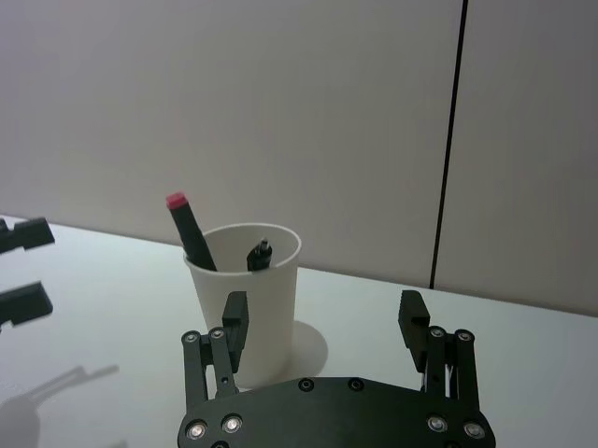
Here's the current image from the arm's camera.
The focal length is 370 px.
Depth estimate for pixel <88, 366>, please. Report lengths in m. Leave out the unit. 0.319
How far away from the viewer does pixel <494, 263> sit, in m? Leave out the unit. 0.388
What's the camera's distance to pixel <320, 219>, in m? Leave out the unit. 0.446
Pixel <494, 263> from pixel <88, 366>, distance, in m? Leave out the unit. 0.407
Looking at this photo, what's the depth of pixel <103, 53>, in m? Leave out the unit. 0.464
Measure how far pixel <563, 287> and pixel <320, 219> are from each other. Report lengths in m. Leave out the unit. 0.265
camera to pixel <563, 287> distance pls
Report lengths in m. Leave out the unit. 0.371
